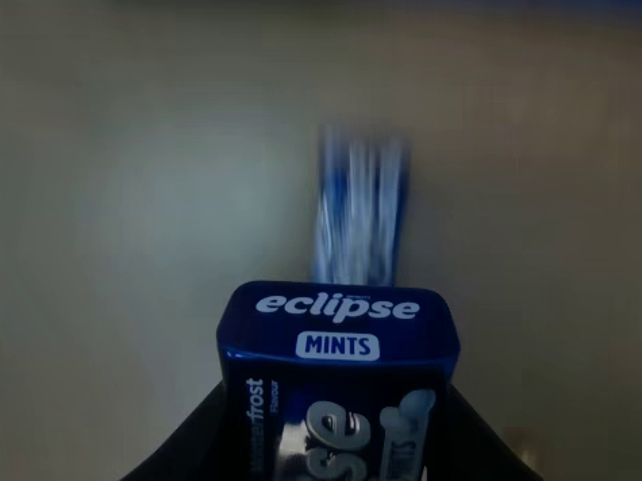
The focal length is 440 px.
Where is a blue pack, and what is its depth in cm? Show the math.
Pixel: (341, 351)
Edges: (223, 381), (448, 381)
Size in pixels = 448 - 223 = 225 px
Physical size ~ 3.5 cm
Distance = focal length * physical size / size in pixels = 440 * 3.5 / 225 = 6.8 cm
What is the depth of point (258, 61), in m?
0.209
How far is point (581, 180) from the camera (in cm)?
21.7
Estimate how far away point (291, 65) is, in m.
0.210
